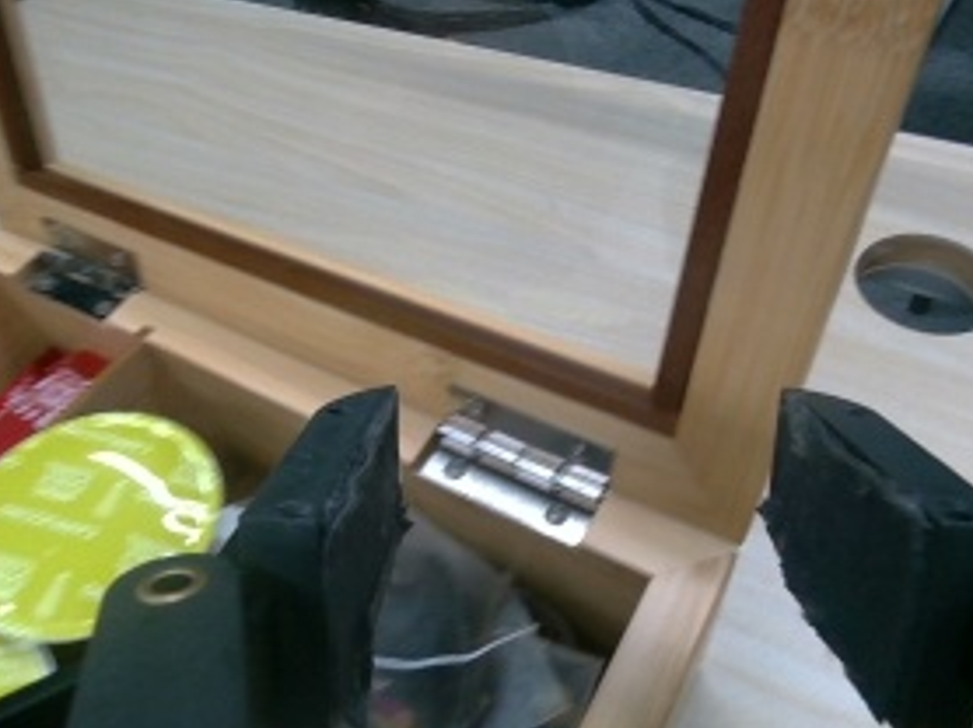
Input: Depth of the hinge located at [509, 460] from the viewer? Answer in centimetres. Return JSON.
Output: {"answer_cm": 15.7}
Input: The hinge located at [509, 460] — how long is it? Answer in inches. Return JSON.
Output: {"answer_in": 1.5}
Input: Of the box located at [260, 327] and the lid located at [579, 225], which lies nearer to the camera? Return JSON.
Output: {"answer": "box"}
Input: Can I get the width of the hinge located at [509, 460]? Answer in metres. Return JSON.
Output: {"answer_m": 0.020}
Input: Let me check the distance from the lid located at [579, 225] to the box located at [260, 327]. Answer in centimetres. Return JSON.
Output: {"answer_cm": 15.9}
